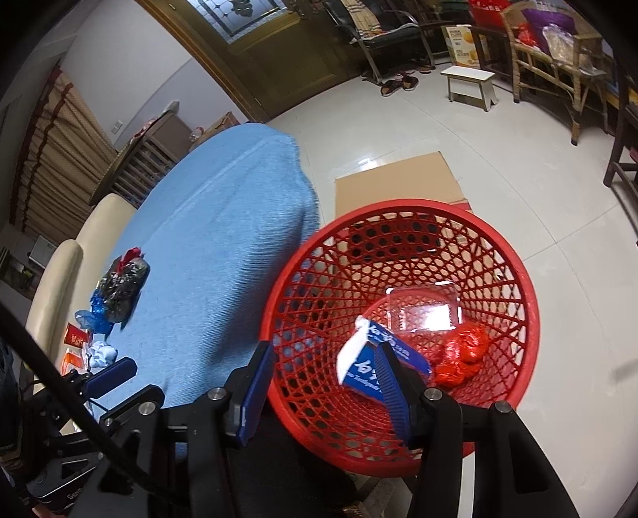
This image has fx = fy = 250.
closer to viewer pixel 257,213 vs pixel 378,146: Pixel 257,213.
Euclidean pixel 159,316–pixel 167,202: 35.1 cm.
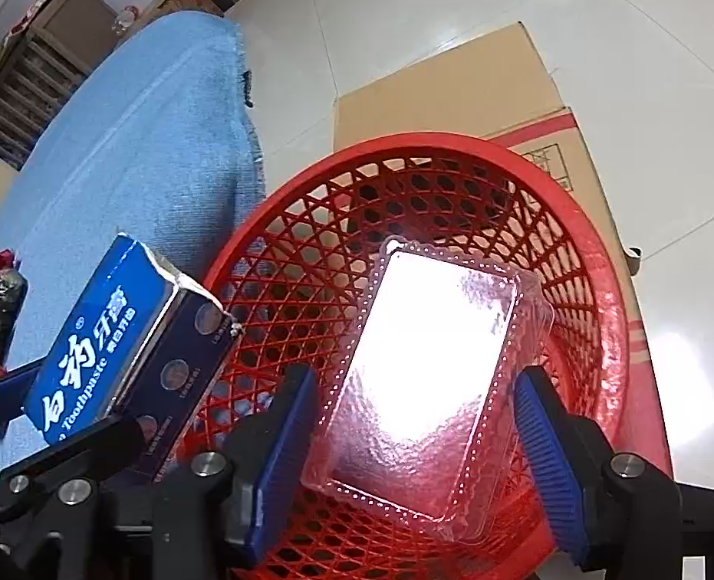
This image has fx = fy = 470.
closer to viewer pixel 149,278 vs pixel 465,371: Pixel 465,371.
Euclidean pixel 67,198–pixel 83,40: 204.3 cm.
